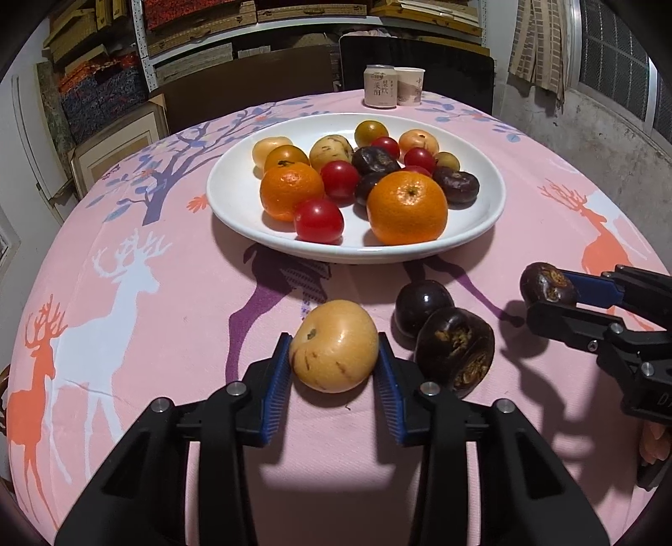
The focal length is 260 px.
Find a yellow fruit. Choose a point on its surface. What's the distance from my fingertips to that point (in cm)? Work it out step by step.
Where the fingertips would meet: pixel (331, 344), depth: about 13.1 cm
Yellow fruit: pixel (334, 347), depth: about 9.8 cm
Ahead = object depth - fingertip depth = 9.8 - 13.1 = -3.3 cm
Right of the fingertips: about 0.1 cm
Down from the fingertips: about -0.8 cm
Distance = sqrt(ahead^2 + right^2 + down^2) = sqrt((-3.3)^2 + 0.1^2 + (-0.8)^2) = 3.4 cm
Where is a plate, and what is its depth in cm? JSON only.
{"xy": [475, 235], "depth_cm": 12.9}
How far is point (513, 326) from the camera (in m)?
0.129
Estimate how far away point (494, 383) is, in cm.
11.0
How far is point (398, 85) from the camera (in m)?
0.404
